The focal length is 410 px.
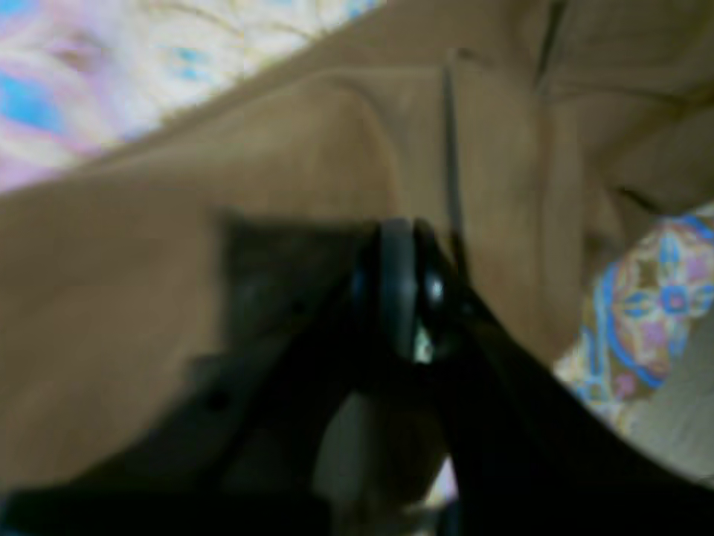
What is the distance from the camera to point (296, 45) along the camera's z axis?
0.451 feet

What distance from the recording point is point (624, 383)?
0.177 meters

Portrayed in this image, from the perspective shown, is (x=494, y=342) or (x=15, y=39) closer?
(x=494, y=342)

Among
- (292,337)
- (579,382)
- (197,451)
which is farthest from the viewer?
(579,382)

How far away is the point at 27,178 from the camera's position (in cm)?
12.3

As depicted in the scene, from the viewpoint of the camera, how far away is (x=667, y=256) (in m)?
0.180

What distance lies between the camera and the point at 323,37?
139mm

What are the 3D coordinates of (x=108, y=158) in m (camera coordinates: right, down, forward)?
(-0.073, -0.033, 0.128)

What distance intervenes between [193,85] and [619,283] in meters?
0.187

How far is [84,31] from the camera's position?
123 millimetres

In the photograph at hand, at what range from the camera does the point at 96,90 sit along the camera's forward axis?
0.411ft

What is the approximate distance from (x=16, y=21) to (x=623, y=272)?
234 millimetres

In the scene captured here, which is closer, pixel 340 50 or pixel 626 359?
pixel 340 50

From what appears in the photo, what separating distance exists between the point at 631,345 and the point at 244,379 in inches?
7.22

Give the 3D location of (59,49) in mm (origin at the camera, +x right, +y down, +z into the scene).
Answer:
(-84, -62, 122)

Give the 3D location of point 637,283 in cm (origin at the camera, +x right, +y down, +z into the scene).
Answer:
(13.1, 0.7, 17.7)

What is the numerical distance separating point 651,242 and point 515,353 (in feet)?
0.516

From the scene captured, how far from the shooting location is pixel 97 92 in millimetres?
125

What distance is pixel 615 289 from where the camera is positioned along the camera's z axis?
6.85 inches

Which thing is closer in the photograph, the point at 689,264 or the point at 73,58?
the point at 73,58

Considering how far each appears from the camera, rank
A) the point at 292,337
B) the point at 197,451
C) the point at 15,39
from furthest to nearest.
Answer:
1. the point at 15,39
2. the point at 292,337
3. the point at 197,451

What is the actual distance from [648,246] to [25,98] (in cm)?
24.0
